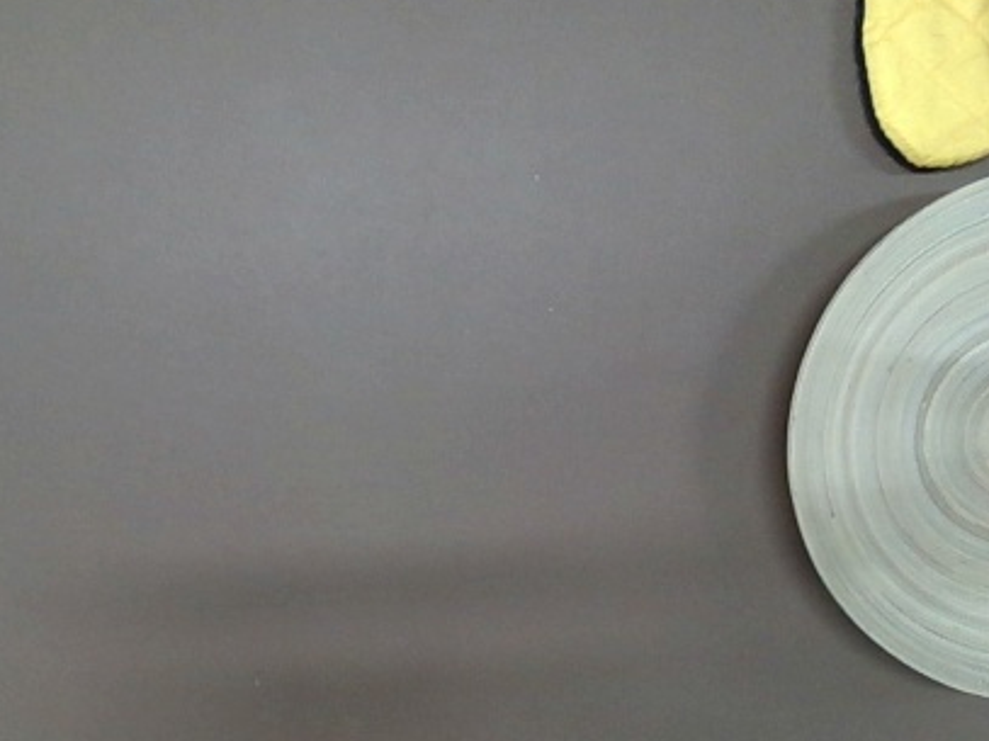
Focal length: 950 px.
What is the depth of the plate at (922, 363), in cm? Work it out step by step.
Actual size ~ 27.8 cm
Edge pixels: (967, 188), (967, 691)
Apparent size = 691 - 188 = 503 px
Depth = focal length * actual size / apparent size = 950 * 27.8 / 503 = 52.5 cm
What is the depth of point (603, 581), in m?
0.56
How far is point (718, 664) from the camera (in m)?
0.56
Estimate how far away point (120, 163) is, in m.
0.54
